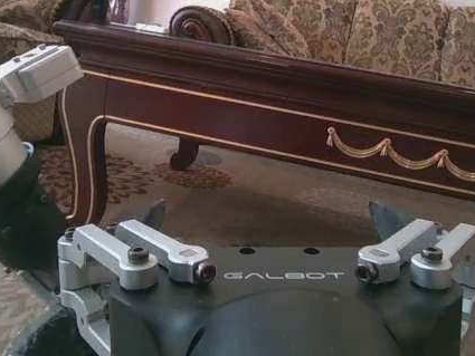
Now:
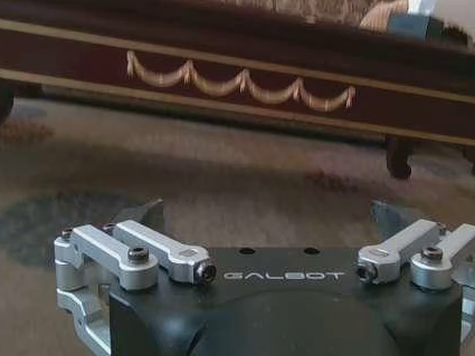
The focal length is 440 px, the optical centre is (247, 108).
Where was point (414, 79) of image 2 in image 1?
out of view
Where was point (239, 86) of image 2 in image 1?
[436, 162]
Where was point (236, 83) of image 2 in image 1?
[433, 159]
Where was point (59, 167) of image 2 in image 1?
[241, 217]
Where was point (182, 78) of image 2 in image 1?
[378, 152]
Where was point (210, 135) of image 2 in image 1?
[374, 191]
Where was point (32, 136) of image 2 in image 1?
[214, 182]
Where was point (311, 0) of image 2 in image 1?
out of view
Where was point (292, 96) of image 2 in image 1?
out of view
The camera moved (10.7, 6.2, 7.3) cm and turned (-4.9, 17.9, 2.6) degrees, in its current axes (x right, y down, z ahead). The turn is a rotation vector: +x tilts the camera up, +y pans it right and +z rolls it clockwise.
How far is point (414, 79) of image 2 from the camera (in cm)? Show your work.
Same point in image 1: out of view, so can't triangulate
Depth ≈ 88.9 cm
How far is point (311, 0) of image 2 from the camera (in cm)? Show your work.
Same point in image 1: out of view, so can't triangulate
Depth ≈ 254.3 cm
